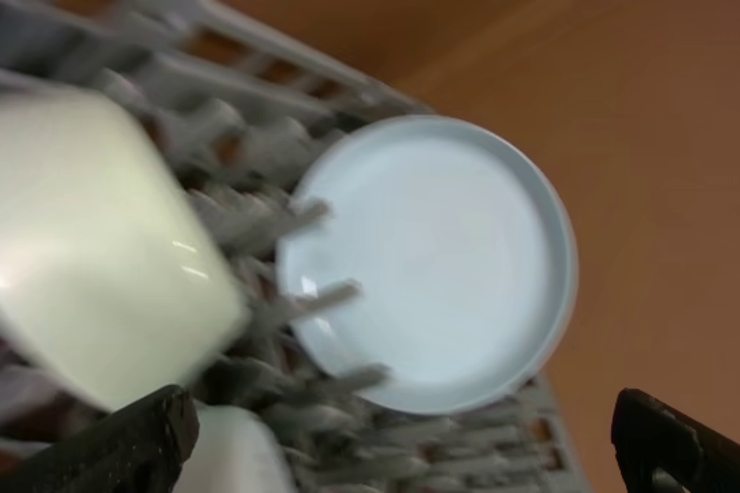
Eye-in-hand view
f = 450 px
remaining fingertip advance to the pale plate at (447,232)	8.0 inches
lateral correction for the pale plate at (447,232)	Right: 1.2 inches
